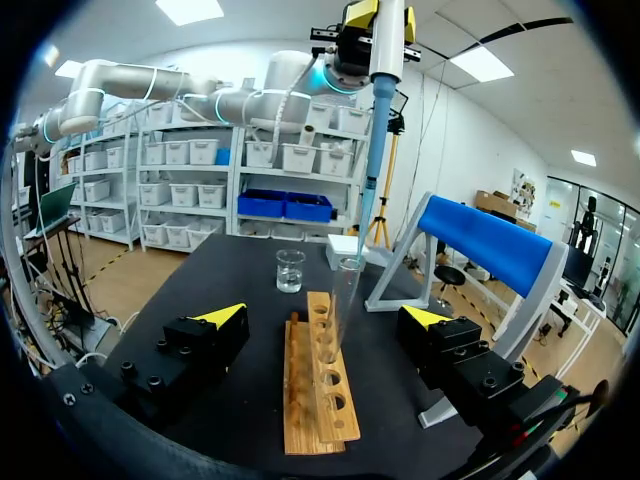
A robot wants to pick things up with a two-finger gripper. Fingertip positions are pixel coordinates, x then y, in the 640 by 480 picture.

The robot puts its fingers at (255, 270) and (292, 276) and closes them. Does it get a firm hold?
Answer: No

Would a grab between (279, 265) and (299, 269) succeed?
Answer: No

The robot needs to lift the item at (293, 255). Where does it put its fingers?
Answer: [[271, 265], [307, 268]]

